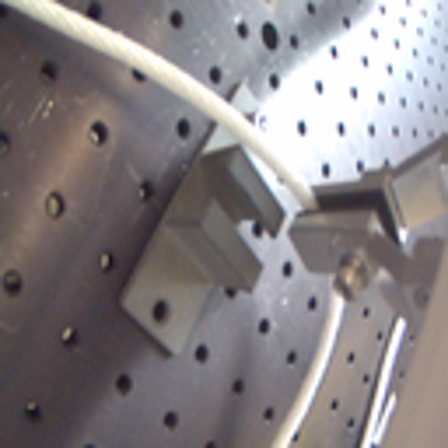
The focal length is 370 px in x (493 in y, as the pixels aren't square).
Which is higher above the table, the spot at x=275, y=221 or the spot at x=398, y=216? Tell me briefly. It's the spot at x=398, y=216.
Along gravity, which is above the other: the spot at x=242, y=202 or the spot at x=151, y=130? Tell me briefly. It's the spot at x=242, y=202.
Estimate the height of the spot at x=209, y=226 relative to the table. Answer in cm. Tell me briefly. Its height is 2.8 centimetres.
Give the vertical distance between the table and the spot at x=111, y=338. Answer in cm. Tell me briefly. Its height is 0.0 centimetres.
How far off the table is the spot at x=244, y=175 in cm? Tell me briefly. It's 2.7 centimetres up.
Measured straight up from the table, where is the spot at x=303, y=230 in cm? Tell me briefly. It's 4.0 centimetres up.
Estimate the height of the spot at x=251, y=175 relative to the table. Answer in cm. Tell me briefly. Its height is 2.7 centimetres.
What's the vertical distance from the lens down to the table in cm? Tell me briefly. It's 12.5 centimetres up.
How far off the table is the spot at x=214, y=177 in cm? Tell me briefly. Its height is 1.5 centimetres.
